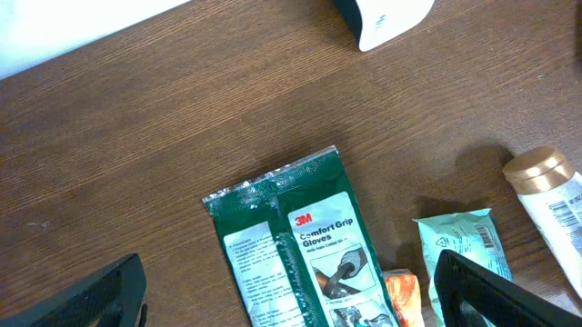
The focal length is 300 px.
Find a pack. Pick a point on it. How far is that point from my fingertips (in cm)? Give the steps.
Where the fingertips would meet: at (288, 268), depth ≈ 9.5 cm
Pack: at (302, 259), depth ≈ 27.1 cm
Forward = object depth − fingertip depth = 27.1 − 9.5 = 17.6 cm
Right of the fingertips ≈ 1.1 cm
Down from the fingertips ≈ 5.4 cm
Straight-line distance = √(forward² + right² + down²) = √(17.6² + 1.1² + 5.4²) = 18.4 cm
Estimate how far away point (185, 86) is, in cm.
32.1
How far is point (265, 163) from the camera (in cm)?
31.0
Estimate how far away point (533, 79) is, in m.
0.324
